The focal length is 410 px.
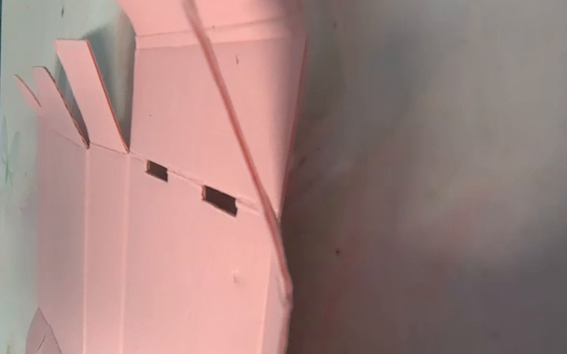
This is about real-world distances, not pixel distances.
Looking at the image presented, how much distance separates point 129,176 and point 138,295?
50 mm

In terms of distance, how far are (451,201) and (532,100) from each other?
0.075 feet

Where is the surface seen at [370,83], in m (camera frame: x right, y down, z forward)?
(0.022, -0.021, 0.106)

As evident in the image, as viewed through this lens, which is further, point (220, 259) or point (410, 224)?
point (220, 259)

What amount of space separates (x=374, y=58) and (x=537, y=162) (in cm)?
4.4

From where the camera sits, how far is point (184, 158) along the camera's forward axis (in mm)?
144

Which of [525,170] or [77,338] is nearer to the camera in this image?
[525,170]

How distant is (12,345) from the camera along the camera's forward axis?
406 millimetres

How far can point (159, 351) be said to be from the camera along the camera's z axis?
15.4cm

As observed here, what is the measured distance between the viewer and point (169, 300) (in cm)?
14.9

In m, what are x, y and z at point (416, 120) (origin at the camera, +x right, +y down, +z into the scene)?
(0.030, -0.011, 0.097)

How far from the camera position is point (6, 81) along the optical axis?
47.5 cm

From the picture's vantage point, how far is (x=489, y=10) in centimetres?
8.8

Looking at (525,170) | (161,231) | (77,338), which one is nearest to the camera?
(525,170)

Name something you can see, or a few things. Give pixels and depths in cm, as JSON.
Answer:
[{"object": "pink sheet", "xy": [191, 277], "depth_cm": 13.8}]

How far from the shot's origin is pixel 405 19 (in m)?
0.101

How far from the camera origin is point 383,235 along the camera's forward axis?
0.100m
